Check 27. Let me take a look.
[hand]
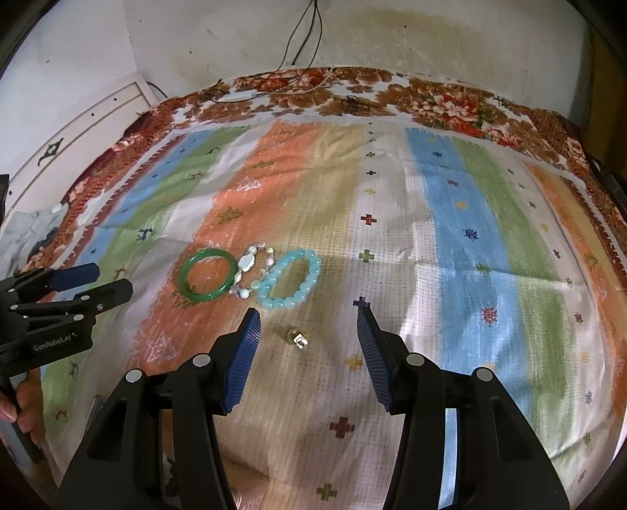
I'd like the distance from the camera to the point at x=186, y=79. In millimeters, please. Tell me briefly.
About 768 millimetres.

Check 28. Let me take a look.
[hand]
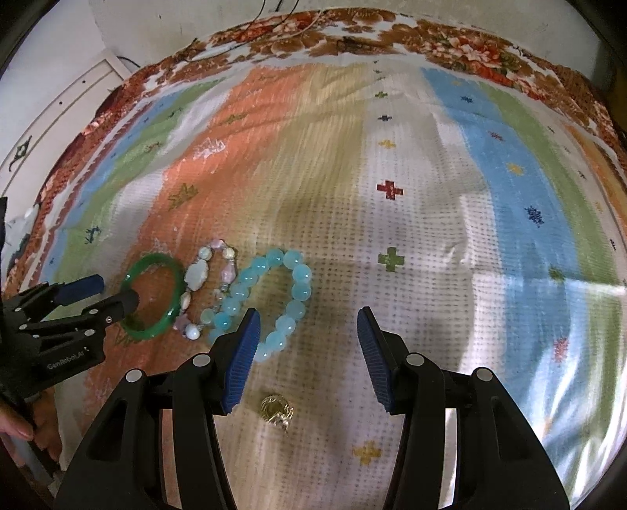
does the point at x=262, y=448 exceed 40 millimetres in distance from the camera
yes

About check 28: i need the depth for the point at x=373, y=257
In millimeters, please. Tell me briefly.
145 millimetres.

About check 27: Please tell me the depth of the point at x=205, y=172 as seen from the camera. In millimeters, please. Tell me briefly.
413 millimetres, roughly.

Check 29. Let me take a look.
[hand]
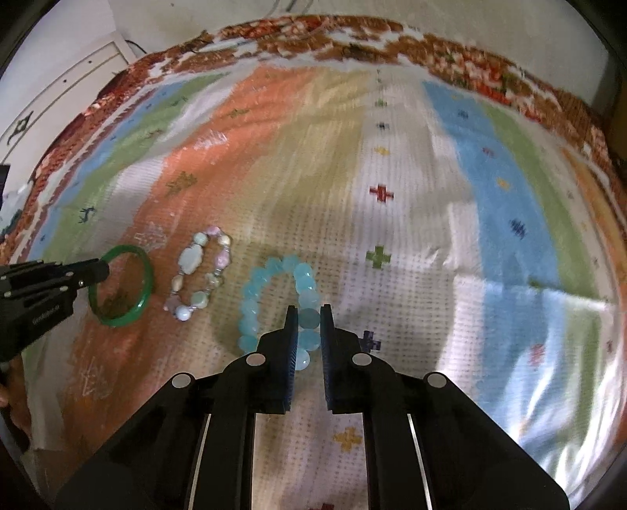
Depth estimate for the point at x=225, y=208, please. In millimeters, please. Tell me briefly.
Around 185 millimetres.

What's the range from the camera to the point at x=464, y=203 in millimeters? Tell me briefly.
173 millimetres from the camera.

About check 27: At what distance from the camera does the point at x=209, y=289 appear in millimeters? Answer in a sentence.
The camera is 250 millimetres from the point at x=209, y=289.

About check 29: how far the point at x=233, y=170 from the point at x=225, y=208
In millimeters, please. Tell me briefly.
Somewhere around 48 millimetres.

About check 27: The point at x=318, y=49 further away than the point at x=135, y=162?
yes

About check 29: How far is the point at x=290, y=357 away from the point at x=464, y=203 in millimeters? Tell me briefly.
Estimated: 186 millimetres.

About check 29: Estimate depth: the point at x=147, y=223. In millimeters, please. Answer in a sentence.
That's 186 millimetres.

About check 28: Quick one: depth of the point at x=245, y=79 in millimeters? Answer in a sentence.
The camera is 331 millimetres from the point at x=245, y=79.

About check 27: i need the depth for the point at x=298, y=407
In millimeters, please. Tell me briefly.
Maybe 170 millimetres.

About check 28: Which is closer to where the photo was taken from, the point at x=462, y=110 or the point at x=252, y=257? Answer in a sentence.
The point at x=252, y=257 is nearer the lens.

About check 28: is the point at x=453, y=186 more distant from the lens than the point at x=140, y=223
no

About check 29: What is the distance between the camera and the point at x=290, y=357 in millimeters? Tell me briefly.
Maybe 75 millimetres.

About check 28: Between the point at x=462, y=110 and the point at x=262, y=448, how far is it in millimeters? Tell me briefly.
Roughly 392 millimetres in a straight line.

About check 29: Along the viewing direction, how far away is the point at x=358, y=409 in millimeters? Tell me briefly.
Looks like 60 millimetres.

